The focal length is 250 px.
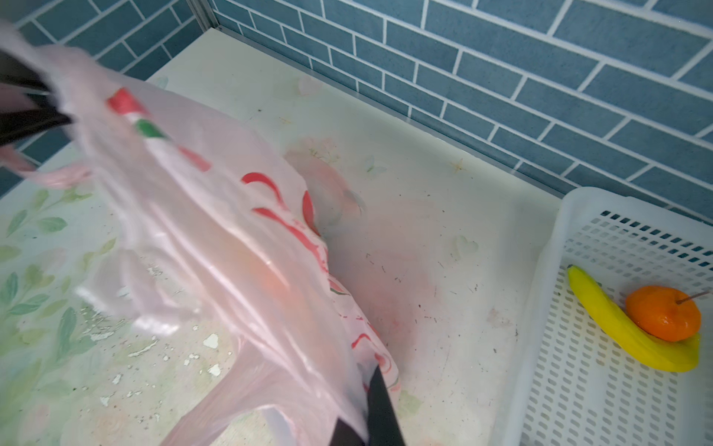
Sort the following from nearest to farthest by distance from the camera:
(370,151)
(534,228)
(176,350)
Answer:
(176,350)
(534,228)
(370,151)

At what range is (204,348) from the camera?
342mm

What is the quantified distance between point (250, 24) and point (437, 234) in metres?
0.598

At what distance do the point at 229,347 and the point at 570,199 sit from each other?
0.459 m

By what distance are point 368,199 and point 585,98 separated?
0.994 ft

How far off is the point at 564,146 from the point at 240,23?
0.697m

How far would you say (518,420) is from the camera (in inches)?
8.45

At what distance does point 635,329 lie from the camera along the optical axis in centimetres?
29.7

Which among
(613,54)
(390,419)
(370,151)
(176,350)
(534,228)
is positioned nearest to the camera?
(390,419)

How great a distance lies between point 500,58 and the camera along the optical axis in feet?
1.083

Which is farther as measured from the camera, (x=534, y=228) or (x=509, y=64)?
(x=534, y=228)

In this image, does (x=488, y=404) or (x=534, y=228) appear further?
(x=534, y=228)

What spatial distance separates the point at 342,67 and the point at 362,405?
56.2 centimetres

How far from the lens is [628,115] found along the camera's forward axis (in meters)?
0.297

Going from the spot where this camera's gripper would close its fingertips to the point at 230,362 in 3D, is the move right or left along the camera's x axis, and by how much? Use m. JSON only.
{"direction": "left", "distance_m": 0.176}

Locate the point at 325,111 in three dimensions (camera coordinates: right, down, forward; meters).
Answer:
(-0.073, -0.221, 0.490)

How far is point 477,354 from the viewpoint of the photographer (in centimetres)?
32.8

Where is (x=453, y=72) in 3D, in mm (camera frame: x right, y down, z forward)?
(138, -227, 380)

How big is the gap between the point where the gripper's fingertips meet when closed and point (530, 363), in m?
0.214

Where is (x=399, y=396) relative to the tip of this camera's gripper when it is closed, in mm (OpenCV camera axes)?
(47, 140, 219)

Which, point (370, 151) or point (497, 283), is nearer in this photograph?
point (497, 283)

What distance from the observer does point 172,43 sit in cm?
59.1

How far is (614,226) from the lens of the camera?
0.992 feet

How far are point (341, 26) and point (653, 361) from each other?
62.1 cm

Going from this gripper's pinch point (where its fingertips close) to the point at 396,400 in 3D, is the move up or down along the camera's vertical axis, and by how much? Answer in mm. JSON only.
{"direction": "down", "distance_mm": 144}

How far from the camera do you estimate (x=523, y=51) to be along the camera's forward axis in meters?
0.310

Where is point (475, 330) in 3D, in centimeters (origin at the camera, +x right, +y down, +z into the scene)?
(15.2, 12.3, 33.9)
